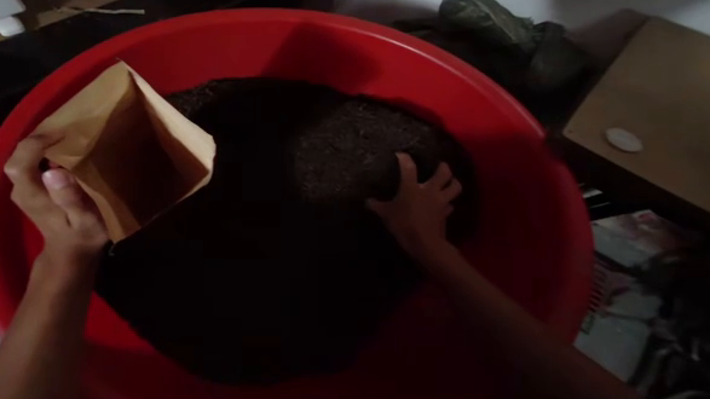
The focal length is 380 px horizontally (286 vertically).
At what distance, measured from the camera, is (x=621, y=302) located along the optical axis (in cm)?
137.1

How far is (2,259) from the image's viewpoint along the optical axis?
0.285m

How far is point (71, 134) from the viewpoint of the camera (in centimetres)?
21.8

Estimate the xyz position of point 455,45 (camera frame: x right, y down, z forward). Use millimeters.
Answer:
(244, -491, 925)

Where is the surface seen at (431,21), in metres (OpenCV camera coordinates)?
(0.197, -0.587, 0.928)

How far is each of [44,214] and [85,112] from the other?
9.5 centimetres

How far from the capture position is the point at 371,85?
1.987 ft

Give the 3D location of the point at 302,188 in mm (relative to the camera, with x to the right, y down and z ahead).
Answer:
(-77, -21, 569)

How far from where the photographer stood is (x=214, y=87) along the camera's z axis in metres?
0.516

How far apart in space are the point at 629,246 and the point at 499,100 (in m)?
1.117

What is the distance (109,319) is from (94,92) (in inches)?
13.18

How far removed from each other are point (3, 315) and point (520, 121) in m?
0.579

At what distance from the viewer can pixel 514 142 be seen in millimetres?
515

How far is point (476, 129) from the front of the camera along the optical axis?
54.4 centimetres

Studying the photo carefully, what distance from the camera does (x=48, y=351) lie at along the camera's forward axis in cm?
25.9

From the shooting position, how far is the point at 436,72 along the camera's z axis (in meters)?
0.539

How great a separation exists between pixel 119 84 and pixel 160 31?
0.211 m
